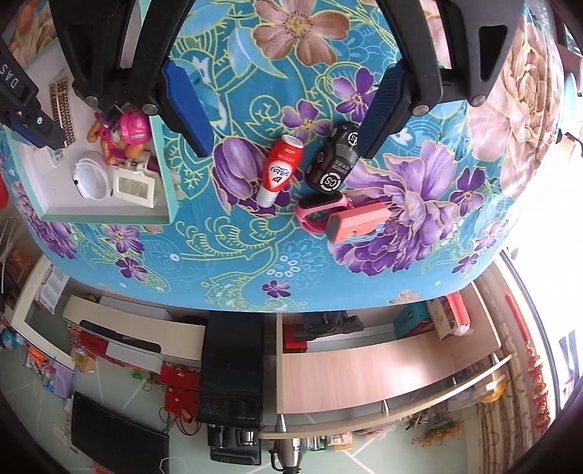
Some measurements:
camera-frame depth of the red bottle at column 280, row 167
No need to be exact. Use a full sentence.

The camera is separated from the red bottle at column 280, row 167 by 0.19 meters.

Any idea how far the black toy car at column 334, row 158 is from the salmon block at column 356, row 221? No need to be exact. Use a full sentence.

The direct distance between the black toy car at column 334, row 158 and the salmon block at column 356, row 221 works out to 0.07 meters.

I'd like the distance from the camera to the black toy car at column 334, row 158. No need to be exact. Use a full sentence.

Looking through the camera, the black toy car at column 334, row 158 is about 0.18 meters away.

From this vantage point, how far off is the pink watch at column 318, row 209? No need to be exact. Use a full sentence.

From the look of it, the pink watch at column 318, row 209 is 0.22 meters from the camera.

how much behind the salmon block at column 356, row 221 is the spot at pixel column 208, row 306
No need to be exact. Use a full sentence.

The extra depth of the spot at pixel column 208, row 306 over the salmon block at column 356, row 221 is 0.15 meters.

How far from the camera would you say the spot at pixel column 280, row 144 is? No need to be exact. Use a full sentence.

From the look of it, the spot at pixel column 280, row 144 is 0.18 meters from the camera.

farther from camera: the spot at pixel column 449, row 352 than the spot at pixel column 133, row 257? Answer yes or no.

yes

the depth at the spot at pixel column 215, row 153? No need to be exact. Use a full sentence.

Measured from the camera, the spot at pixel column 215, row 153 is 0.20 meters away.

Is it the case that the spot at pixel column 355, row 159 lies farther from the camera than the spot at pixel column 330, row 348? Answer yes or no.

no

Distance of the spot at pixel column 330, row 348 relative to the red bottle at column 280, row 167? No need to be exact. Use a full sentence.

A straight line from the red bottle at column 280, row 167 to the spot at pixel column 330, row 348 would be 1.51 meters long.

